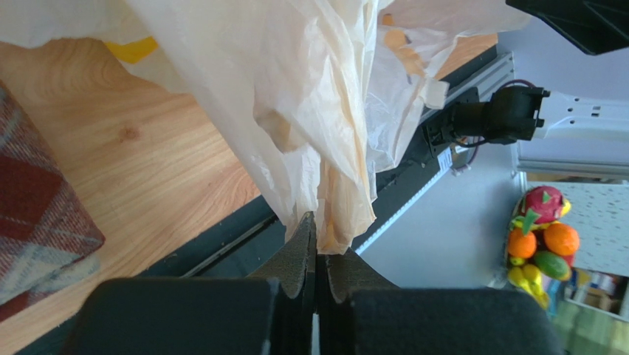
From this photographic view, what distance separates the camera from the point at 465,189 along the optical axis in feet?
2.21

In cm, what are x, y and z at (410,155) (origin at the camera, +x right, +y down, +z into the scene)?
(15.1, -4.1, 53.2)

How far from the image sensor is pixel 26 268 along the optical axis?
209 mm

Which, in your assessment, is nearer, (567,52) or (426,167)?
(426,167)

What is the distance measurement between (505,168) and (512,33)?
32.0cm

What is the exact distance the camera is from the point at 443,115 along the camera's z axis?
0.57 metres

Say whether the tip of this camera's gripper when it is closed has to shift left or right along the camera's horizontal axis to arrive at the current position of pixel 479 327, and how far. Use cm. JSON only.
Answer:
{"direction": "right", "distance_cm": 1.7}

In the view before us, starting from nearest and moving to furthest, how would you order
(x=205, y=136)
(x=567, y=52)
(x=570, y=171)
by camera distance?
(x=205, y=136)
(x=567, y=52)
(x=570, y=171)

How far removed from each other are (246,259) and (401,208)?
28.3 centimetres

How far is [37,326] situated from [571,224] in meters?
2.75

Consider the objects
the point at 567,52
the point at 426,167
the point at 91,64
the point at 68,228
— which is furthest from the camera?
the point at 567,52

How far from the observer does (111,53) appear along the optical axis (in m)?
0.26

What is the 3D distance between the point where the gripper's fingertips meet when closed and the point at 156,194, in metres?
0.21

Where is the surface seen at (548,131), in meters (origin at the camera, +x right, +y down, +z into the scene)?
(0.342, -0.074, 0.472)

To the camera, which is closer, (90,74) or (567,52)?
(90,74)

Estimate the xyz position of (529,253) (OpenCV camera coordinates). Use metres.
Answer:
(0.512, 0.177, 0.771)

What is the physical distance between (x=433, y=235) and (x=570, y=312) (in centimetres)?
424.0

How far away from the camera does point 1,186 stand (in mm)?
207

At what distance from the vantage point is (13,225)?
208 mm

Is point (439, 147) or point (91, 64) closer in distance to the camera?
point (91, 64)

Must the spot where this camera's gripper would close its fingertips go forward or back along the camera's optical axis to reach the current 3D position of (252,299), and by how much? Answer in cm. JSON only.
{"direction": "back", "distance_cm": 11.7}

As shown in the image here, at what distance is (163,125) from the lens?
0.953 ft

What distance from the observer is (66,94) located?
0.24 meters

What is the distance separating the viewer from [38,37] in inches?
8.90

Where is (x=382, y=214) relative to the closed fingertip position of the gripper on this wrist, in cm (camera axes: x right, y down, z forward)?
(10.0, 3.6, 35.2)

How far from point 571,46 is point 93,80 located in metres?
0.86

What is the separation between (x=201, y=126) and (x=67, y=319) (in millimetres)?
198
